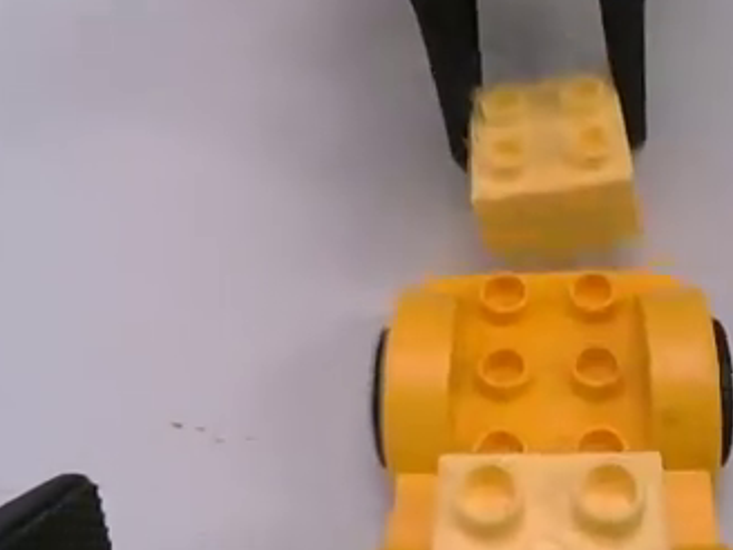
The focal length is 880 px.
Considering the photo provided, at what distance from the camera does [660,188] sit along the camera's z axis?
8.04 inches

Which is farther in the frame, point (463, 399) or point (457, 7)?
point (457, 7)

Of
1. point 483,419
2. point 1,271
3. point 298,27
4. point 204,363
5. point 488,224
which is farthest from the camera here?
point 298,27

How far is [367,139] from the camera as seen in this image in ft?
0.763

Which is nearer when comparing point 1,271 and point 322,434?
point 322,434

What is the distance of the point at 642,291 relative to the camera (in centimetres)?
15.3

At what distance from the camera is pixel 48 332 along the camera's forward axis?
211 mm

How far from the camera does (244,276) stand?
211 mm

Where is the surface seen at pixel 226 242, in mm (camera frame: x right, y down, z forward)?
(-33, -8, 218)

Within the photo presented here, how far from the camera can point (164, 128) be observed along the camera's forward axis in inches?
9.83

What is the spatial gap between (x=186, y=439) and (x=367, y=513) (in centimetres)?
4.2

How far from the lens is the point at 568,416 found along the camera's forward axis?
5.69 inches

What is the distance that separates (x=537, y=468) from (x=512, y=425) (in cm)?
2.3

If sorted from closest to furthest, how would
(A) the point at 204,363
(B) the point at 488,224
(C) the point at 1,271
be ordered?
1. (B) the point at 488,224
2. (A) the point at 204,363
3. (C) the point at 1,271

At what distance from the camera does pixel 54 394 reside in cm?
20.0

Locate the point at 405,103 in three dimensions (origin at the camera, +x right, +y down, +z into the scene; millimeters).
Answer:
(11, -47, 239)

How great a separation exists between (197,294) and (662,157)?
0.117 meters

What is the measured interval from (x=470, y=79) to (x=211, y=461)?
94 mm

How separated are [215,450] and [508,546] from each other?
0.082 meters

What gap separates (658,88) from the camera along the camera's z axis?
226mm

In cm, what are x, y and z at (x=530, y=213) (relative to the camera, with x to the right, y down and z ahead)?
(3.3, -1.2, 17.4)

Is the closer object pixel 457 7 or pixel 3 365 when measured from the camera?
pixel 457 7

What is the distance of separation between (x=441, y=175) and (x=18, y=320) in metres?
0.102
